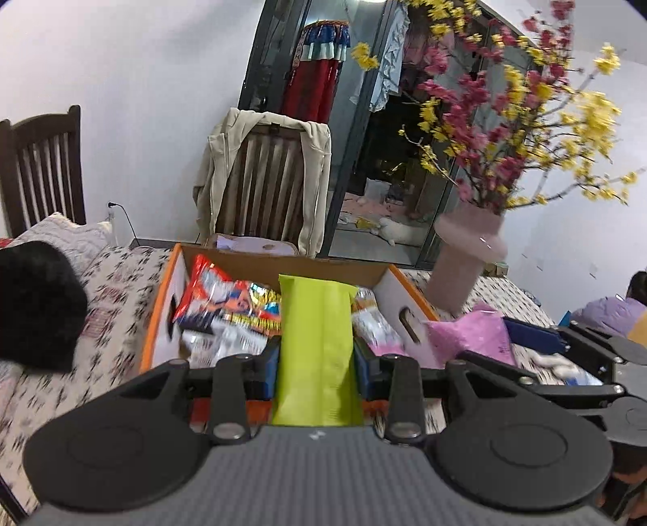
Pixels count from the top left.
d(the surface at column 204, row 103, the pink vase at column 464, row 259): 1536 millimetres
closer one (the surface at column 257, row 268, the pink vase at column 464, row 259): The surface at column 257, row 268
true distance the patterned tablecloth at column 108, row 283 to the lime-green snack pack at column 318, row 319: 379 millimetres
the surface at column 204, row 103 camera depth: 1384 millimetres
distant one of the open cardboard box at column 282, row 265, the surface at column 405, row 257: The surface at column 405, row 257
